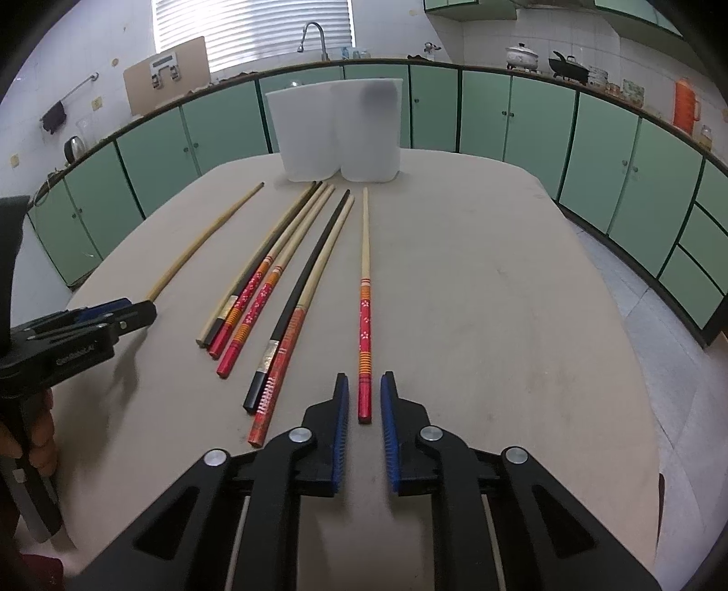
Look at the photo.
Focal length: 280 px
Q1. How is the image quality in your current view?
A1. The image is fairly clear and well lit, with strong fisheye distortion and bright light at the window blinds.

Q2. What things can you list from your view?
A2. I can see chopsticks, a white two-part container, a table, two grippers, part of a hand, green cabinets, a faucet, window blinds, a cutting board, pots and an orange-red flask.

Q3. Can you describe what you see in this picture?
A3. My gripper is open over a pale table with several chopsticks laid out in front of a white container, while another gripper at the left holds a chopstick, in a kitchen with green cabinets.

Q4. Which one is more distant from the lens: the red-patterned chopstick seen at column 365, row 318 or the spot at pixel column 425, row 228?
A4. the spot at pixel column 425, row 228

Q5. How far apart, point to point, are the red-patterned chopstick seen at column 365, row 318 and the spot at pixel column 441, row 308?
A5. 4.4 centimeters

